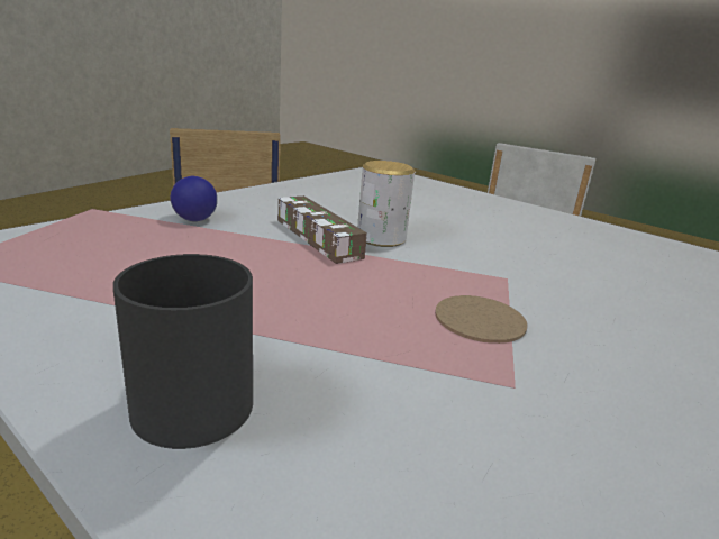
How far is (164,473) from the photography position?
1.046 feet

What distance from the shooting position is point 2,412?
0.356 meters

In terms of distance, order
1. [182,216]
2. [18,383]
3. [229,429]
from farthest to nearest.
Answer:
1. [182,216]
2. [18,383]
3. [229,429]

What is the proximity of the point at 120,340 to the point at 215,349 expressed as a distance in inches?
2.47

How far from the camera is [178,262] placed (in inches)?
14.63

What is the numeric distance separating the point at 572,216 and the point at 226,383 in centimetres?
81.4

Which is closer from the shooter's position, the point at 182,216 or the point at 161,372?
the point at 161,372

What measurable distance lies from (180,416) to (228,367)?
43 millimetres

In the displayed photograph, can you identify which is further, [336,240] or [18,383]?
[336,240]

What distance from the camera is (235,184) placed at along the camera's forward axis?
2.067 metres

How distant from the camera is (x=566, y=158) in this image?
2.148 meters

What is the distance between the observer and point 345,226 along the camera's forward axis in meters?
0.672

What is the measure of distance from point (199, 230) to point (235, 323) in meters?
0.432

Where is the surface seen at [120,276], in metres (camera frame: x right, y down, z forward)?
(-0.157, 0.005, 0.331)

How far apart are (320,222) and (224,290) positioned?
0.309 meters

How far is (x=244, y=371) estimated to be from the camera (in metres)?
0.349

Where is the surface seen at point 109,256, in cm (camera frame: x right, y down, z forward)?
(-30.4, -1.6, 61.3)

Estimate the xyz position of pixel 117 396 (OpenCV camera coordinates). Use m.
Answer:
(-0.183, 0.096, 0.381)

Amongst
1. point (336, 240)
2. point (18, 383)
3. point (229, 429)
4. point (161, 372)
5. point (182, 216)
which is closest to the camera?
point (161, 372)

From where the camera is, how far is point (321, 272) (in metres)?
0.622

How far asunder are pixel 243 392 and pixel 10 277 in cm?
35.6

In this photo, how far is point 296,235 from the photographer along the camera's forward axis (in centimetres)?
73.7

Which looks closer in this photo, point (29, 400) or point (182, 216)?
point (29, 400)
